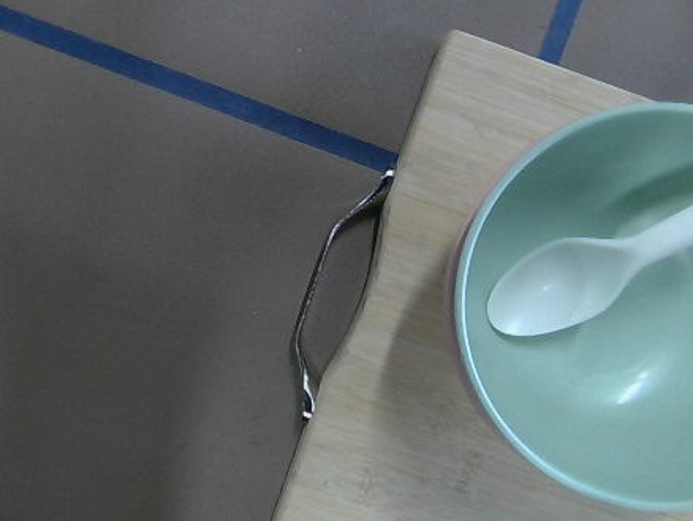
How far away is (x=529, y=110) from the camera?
318 millimetres

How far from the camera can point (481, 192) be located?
1.039 feet

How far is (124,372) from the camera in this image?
313 mm

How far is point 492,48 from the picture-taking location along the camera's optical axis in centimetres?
31.7

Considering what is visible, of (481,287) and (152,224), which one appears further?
(152,224)

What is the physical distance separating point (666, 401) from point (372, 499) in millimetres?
125

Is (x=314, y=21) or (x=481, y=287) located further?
(x=314, y=21)

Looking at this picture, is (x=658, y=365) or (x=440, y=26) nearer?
(x=658, y=365)

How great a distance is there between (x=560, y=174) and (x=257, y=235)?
0.127 meters

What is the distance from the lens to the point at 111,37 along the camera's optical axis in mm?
314

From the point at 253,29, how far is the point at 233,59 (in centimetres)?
1.6

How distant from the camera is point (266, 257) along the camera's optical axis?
0.319m

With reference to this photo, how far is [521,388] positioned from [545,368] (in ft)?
0.062

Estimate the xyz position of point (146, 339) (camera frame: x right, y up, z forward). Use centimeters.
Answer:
(-8.8, -3.5, 31.4)

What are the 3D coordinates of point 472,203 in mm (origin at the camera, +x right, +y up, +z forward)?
(53, 24, 316)

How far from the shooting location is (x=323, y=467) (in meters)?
0.312

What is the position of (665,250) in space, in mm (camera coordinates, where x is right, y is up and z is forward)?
(112, 3, 266)

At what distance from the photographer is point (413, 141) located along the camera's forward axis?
31.5 cm

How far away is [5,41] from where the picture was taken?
1.016 ft

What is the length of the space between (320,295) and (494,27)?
5.50 inches

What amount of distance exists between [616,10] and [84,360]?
28.0 centimetres
